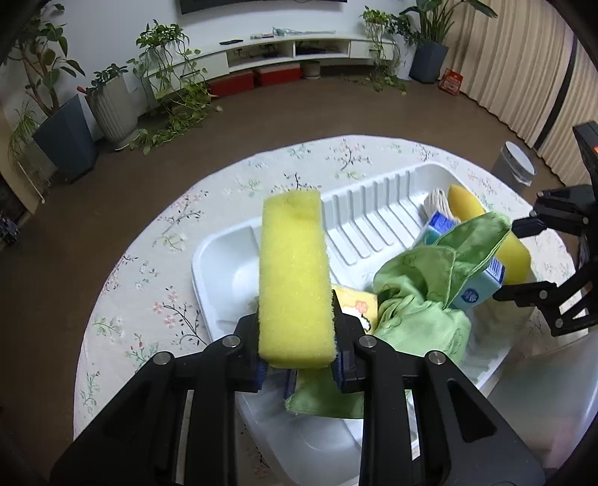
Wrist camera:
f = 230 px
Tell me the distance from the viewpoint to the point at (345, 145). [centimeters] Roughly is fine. 28 centimeters
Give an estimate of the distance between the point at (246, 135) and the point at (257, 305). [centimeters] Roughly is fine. 112 centimeters
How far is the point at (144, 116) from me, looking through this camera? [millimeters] 1246 millimeters
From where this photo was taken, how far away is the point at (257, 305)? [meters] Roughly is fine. 0.17 meters
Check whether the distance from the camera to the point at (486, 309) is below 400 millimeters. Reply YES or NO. YES
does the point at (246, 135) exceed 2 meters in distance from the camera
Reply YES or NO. NO
